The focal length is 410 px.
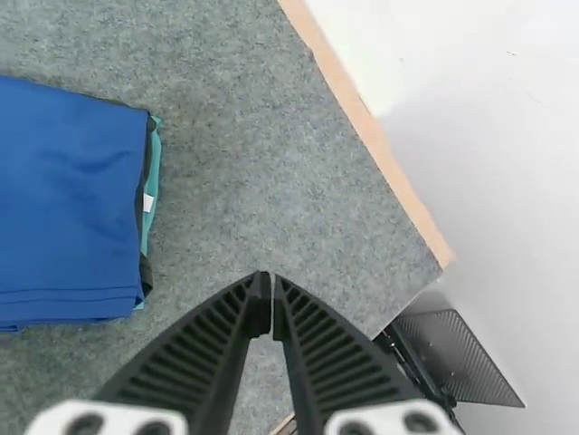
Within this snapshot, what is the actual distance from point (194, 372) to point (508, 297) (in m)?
0.804

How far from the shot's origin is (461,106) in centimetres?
49.2

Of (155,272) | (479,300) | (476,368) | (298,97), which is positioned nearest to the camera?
(155,272)

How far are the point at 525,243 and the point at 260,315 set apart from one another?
2.194 feet

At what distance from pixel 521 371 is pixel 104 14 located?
3.029 feet

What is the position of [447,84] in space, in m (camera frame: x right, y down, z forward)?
(0.169, -0.150, 0.463)

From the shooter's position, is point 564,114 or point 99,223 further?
point 564,114

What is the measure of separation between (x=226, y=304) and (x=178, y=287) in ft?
0.790

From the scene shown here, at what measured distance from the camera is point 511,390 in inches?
35.66

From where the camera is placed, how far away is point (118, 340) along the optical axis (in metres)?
0.309

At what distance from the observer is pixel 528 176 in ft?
1.884

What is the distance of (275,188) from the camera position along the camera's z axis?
404 millimetres

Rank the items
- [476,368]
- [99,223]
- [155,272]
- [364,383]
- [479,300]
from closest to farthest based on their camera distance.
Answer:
[364,383]
[99,223]
[155,272]
[479,300]
[476,368]

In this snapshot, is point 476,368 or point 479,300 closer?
point 479,300

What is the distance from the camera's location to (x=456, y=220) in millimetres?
716

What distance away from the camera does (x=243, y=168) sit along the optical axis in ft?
1.296

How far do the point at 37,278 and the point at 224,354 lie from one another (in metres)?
0.205

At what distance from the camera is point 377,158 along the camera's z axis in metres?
0.481

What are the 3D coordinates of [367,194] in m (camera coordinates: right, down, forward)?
(0.078, -0.026, 0.456)

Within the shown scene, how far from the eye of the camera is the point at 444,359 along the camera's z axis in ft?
3.393

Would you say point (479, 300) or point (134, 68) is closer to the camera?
point (134, 68)

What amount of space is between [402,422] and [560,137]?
54.8 centimetres

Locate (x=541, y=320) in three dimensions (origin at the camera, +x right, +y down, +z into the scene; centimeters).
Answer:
(44.0, 18.5, 74.1)
